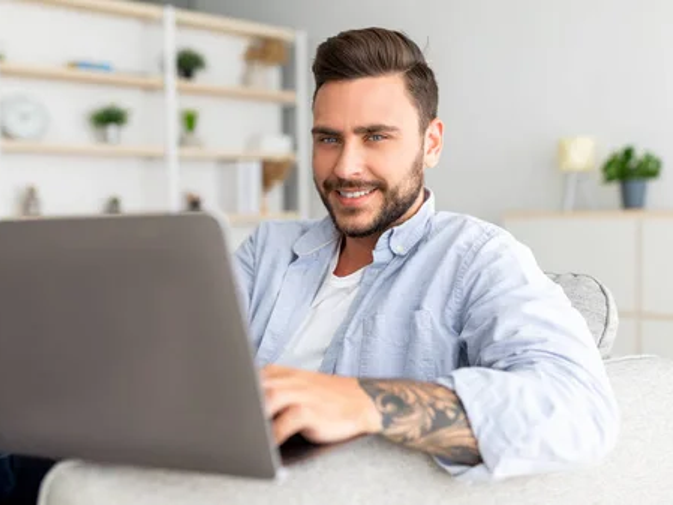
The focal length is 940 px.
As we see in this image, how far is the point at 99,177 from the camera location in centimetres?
587

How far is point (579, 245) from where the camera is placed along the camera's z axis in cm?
462

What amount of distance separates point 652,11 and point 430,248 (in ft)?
12.5

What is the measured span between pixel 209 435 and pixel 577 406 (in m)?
0.47

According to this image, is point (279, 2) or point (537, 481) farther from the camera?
point (279, 2)

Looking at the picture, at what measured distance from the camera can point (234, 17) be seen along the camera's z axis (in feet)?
23.1

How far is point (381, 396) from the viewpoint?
1080mm

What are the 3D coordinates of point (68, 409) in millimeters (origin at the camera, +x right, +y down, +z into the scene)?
(-286, 168, 994)

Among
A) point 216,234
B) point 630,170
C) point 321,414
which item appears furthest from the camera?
point 630,170

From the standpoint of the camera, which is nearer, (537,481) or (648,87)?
(537,481)

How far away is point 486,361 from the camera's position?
1.25 meters

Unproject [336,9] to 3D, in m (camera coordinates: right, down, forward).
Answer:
(0.00, -1.66, 6.41)

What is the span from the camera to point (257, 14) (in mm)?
6921

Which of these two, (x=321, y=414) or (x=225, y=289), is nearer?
(x=225, y=289)

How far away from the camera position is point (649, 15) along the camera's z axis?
487cm

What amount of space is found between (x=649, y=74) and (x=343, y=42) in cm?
365

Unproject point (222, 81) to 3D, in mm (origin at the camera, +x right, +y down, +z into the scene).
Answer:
(-791, -1187, 6502)

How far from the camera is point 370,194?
64.6 inches

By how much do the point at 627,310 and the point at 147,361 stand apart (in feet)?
12.9

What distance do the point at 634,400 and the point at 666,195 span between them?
3684mm

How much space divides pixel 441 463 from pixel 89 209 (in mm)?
4994

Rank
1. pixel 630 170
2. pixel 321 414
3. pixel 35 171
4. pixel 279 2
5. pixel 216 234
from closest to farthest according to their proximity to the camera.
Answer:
1. pixel 216 234
2. pixel 321 414
3. pixel 630 170
4. pixel 35 171
5. pixel 279 2

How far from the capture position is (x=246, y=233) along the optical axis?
6428 millimetres
